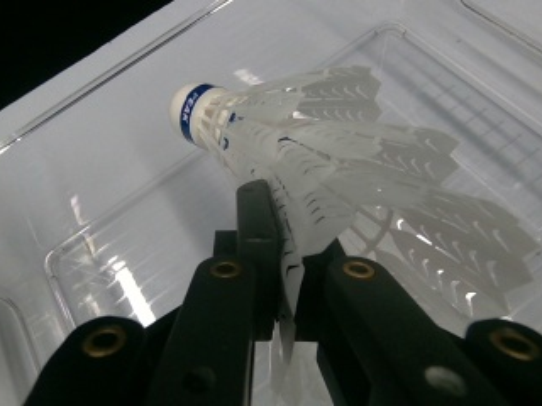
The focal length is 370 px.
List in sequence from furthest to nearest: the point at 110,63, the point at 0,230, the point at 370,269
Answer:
the point at 110,63 → the point at 0,230 → the point at 370,269

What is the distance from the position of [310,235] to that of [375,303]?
26mm

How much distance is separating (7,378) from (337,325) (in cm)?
19.7

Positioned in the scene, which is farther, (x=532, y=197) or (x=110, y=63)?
(x=110, y=63)

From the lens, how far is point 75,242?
0.664 feet

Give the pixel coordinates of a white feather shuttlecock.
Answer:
(322, 159)

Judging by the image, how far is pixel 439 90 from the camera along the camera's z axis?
209mm

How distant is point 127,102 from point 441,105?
7.49 inches

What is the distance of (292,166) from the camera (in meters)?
0.109

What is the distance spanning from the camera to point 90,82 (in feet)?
0.827

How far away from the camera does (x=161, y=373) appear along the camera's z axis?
48 mm

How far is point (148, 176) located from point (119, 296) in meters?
0.070

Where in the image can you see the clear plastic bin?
(11, 210)

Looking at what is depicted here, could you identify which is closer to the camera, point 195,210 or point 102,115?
point 195,210

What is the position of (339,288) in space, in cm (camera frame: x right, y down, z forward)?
(1.3, 1.6, 6.9)

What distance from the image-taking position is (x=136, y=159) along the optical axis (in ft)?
0.718

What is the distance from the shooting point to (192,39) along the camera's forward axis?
0.252 metres

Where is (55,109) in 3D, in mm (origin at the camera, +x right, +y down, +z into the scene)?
(-152, -66, 247)

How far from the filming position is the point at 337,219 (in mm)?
91
